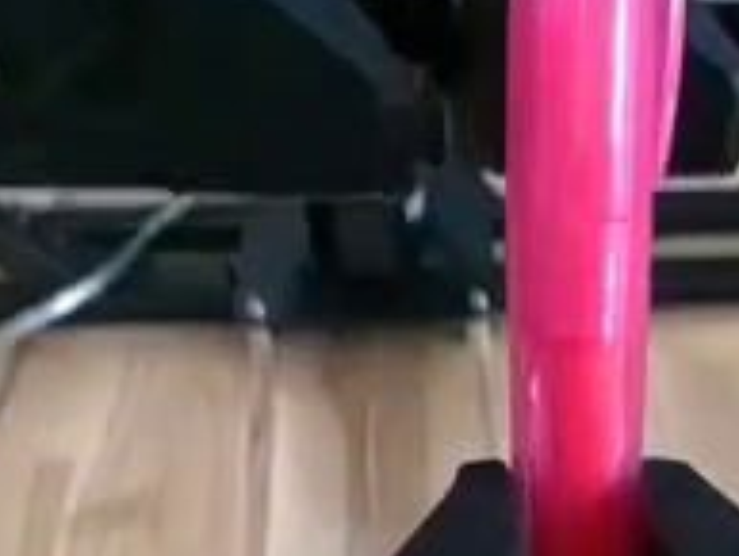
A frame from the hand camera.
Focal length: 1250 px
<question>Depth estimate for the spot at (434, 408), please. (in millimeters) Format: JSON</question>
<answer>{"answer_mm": 571}</answer>
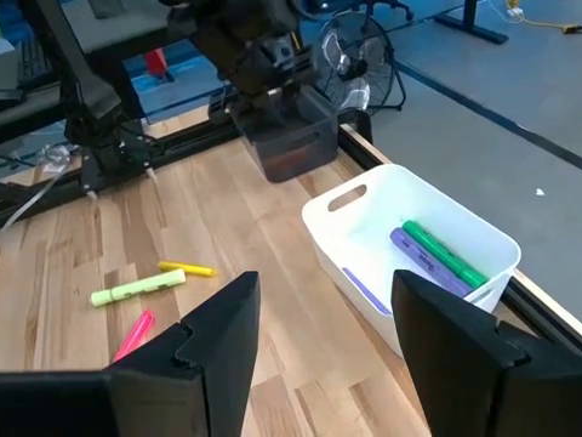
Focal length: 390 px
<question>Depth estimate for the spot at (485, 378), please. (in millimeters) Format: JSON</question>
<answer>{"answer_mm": 62}</answer>
